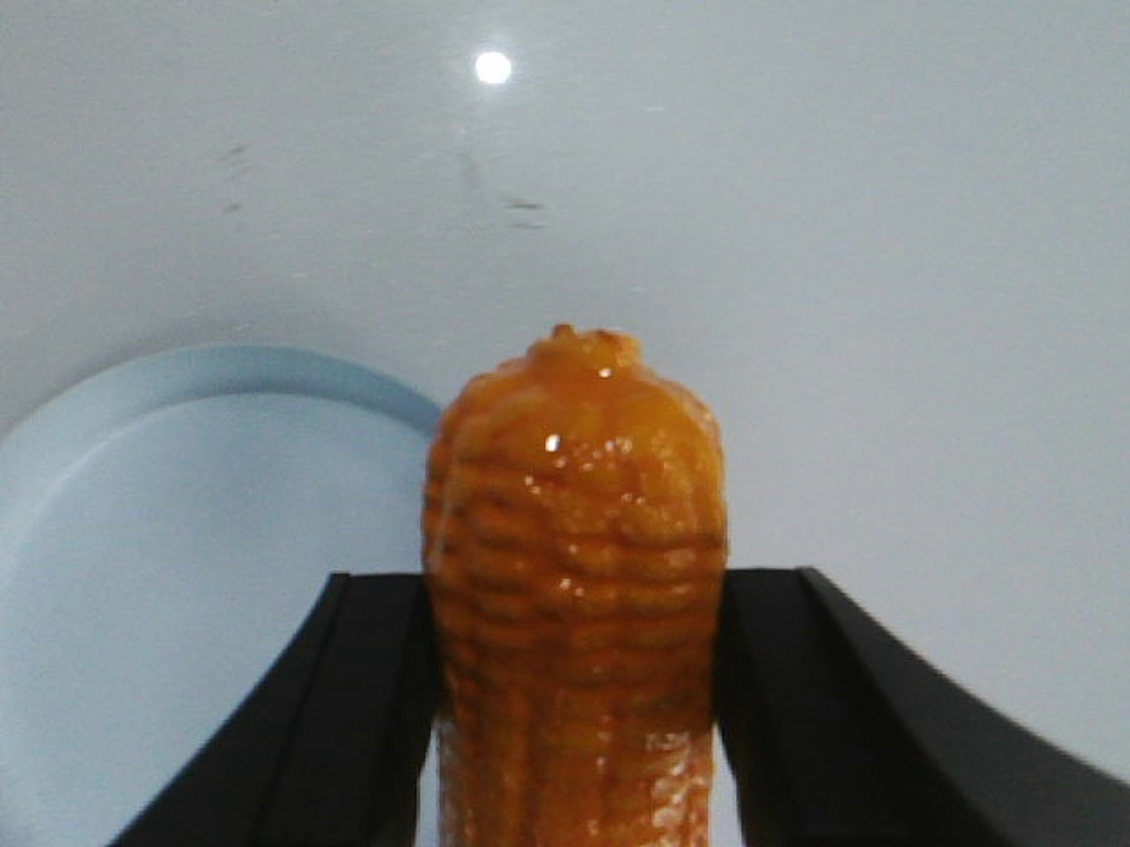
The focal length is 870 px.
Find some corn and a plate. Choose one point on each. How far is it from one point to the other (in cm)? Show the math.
Corn: at (574, 510), depth ≈ 10.0 cm
Plate: at (186, 498), depth ≈ 25.7 cm
Gap across the image ≈ 11.2 cm
Depth gap = 25.7 − 10.0 = 15.7 cm
Straight-line distance = √(gap across the image² + depth gap²) = √(11.2² + 15.7²) = 19.3 cm
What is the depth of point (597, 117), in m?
0.284
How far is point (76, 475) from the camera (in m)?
0.255
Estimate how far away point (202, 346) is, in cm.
26.3
